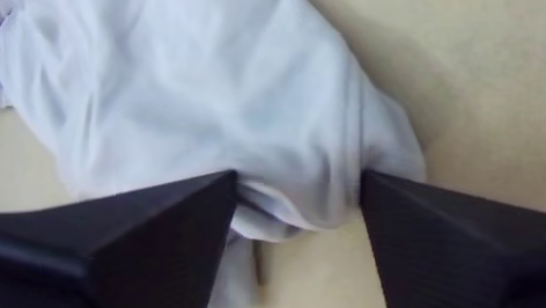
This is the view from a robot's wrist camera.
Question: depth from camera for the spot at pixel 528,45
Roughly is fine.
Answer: It's about 0.11 m away.

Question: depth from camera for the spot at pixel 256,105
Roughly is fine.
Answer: It's about 0.13 m away.

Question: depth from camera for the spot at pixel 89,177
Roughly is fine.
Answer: It's about 0.15 m away.

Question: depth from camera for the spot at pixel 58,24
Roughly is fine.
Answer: It's about 0.18 m away.

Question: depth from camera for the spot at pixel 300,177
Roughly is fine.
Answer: It's about 0.11 m away.

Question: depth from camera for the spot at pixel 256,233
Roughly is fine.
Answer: It's about 0.12 m away.

